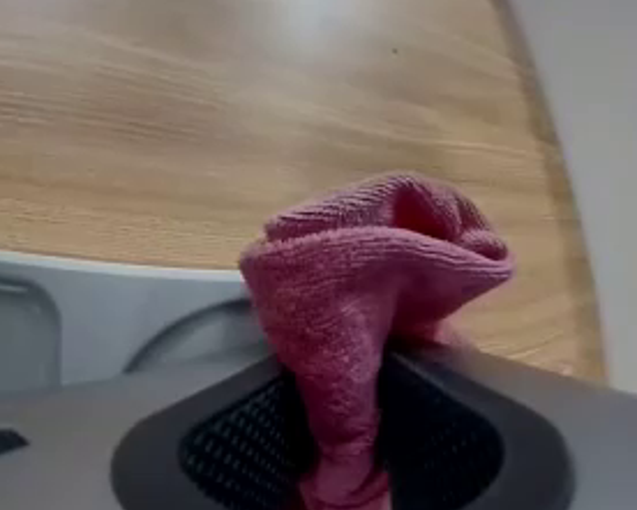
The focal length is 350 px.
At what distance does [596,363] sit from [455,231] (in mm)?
364

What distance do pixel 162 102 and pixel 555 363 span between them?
15.07 inches

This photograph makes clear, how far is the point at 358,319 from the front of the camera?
9.1cm

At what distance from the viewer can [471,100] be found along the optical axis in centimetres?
30.5

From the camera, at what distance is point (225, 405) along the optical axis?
0.247 feet

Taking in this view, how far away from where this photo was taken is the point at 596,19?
287 mm

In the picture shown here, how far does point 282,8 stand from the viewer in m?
0.234

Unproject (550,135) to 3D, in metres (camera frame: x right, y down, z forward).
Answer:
(0.286, -0.137, 0.356)

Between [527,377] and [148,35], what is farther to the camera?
[148,35]

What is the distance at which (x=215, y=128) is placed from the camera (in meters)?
0.202

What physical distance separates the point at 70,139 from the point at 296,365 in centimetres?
17.5

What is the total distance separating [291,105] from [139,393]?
0.663 ft

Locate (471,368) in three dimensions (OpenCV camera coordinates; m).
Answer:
(0.038, 0.030, 0.084)

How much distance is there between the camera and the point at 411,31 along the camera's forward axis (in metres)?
0.289

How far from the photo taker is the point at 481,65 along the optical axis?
1.066 ft

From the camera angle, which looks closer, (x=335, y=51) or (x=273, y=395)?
(x=273, y=395)

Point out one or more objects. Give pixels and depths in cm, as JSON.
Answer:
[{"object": "cloth", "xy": [365, 278], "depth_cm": 8.8}]
